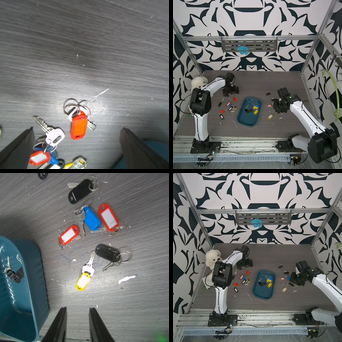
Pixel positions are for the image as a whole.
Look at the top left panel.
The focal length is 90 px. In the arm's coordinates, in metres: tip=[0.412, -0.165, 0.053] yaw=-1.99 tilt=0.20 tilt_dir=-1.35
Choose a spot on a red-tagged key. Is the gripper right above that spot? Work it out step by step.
Red-tagged key: at (78, 127)
Spot straight below the gripper: (70, 113)
Gap right in the picture ≈ 0.010 m
Gap up in the picture ≈ -0.021 m
Picture right, in the arm's axes = (cos(yaw), sin(yaw)) = (cos(-1.99), sin(-1.99)) = (-0.407, -0.913)
Picture up, in the arm's axes = (-sin(yaw), cos(yaw)) = (0.913, -0.407)
Move = gap right × picture right + gap up × picture up = 0.010 × (-0.407, -0.913) + (-0.021) × (0.913, -0.407) = (-0.023, -0.001) m
New position = tip + move = (0.412, -0.165) + (-0.023, -0.001) = (0.389, -0.166) m
Length of the move = √((-0.023)² + (-0.001)²) = 0.023 m
Lined up (within 0.02 m)? 0.023 ≥ 0.02, so no
